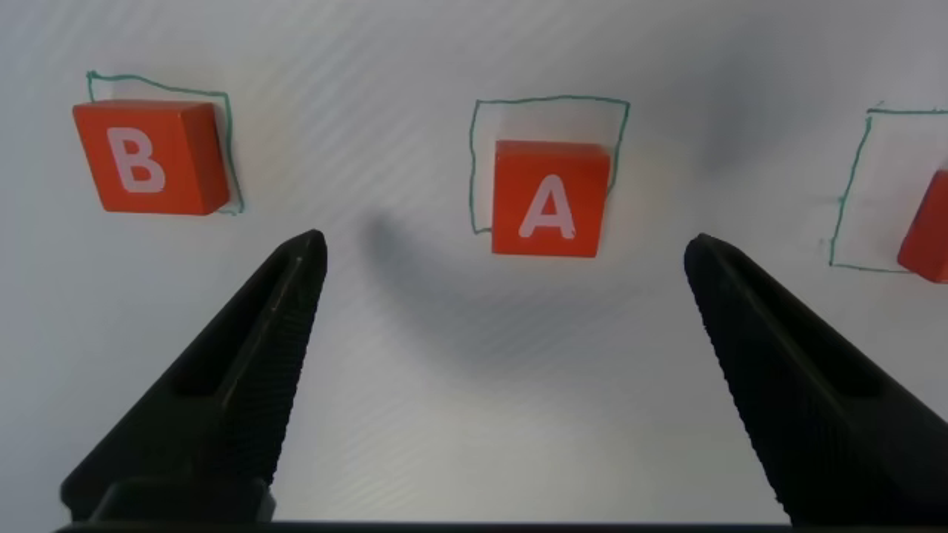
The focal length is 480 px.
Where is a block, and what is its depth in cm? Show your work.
Position in the image: (150, 138)
Endpoints: (151, 101), (151, 212)
Size in pixels = 212 - 101 = 111 px
Physical size ≈ 3.0 cm
Depth = focal length × physical size / size in pixels = 480 × 3.0 / 111 = 13.0 cm
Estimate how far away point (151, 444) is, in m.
0.066
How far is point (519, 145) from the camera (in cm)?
13.0
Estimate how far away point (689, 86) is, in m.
0.126
